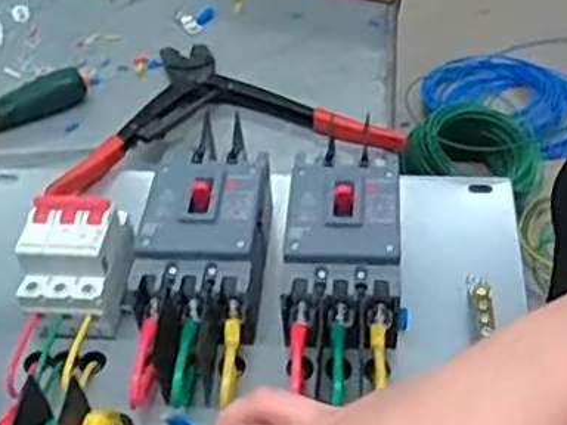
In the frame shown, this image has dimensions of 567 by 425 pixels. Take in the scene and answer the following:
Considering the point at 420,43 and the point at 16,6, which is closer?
the point at 16,6

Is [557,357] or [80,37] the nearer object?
[557,357]

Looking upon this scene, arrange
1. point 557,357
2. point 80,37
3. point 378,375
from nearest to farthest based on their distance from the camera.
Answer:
1. point 557,357
2. point 378,375
3. point 80,37

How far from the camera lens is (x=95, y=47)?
0.886 metres

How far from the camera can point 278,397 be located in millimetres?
378

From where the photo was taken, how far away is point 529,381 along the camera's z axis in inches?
13.32

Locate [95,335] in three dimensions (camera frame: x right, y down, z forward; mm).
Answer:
(-123, 81, 575)

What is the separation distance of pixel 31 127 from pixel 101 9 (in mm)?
196

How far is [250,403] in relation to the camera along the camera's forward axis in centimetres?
37.8

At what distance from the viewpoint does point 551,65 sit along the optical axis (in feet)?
5.208

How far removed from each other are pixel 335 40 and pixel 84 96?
25.0 cm

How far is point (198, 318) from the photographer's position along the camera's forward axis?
55.5cm

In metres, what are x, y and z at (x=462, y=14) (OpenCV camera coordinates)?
(0.370, -0.411, 1.741)

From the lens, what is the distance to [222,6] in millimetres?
932

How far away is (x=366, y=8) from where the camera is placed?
0.908 m

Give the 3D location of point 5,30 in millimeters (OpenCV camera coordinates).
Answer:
(-288, -190, 917)

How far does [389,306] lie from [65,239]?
0.208 metres

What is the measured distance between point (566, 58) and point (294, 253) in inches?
47.87

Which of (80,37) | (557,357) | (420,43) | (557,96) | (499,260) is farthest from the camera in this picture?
(420,43)

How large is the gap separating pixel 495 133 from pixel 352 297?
85.7 cm

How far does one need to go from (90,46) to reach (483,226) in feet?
1.491

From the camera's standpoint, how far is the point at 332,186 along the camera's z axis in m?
0.569

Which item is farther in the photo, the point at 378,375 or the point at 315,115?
the point at 315,115
